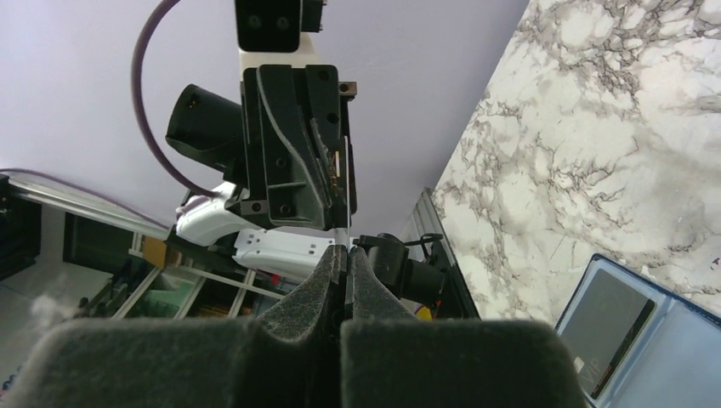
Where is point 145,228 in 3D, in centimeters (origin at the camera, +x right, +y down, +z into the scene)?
(-49.0, 5.0, 82.7)

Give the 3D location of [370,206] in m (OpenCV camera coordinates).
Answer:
(0.017, 0.000, 0.837)

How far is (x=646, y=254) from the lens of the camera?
27.4 centimetres

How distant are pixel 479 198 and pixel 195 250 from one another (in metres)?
0.432

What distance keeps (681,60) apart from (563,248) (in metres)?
0.184

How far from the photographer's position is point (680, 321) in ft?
0.741

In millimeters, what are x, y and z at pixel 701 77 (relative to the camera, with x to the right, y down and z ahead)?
(258, -98, 278)

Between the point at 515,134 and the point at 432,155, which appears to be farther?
the point at 432,155

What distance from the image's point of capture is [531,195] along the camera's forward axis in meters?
0.437

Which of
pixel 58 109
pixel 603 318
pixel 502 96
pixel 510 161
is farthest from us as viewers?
pixel 58 109

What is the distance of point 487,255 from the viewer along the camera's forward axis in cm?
48.9

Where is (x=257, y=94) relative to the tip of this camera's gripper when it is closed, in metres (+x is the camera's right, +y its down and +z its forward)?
(-0.062, -0.090, 0.086)

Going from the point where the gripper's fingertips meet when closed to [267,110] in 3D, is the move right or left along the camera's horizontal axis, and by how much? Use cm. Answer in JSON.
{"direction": "left", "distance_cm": 5.2}

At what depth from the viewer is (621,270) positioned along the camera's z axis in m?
0.281

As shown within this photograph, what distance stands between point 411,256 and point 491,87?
357 mm

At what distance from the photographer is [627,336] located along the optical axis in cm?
25.7

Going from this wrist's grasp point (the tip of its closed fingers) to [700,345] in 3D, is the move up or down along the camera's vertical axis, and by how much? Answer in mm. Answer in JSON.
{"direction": "down", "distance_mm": 61}

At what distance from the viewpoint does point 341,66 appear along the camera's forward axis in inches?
27.60

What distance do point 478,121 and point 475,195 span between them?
0.525 ft

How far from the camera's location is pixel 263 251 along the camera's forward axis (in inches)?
21.42

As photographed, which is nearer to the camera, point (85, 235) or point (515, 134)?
point (515, 134)

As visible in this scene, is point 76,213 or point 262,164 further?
point 76,213

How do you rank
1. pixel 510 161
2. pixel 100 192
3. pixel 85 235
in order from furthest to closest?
pixel 85 235, pixel 100 192, pixel 510 161

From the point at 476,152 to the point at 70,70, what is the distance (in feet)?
2.523

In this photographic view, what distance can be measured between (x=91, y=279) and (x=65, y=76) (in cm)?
247.9

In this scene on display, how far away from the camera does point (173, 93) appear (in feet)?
2.326

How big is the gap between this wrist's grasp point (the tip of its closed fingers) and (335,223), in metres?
0.028
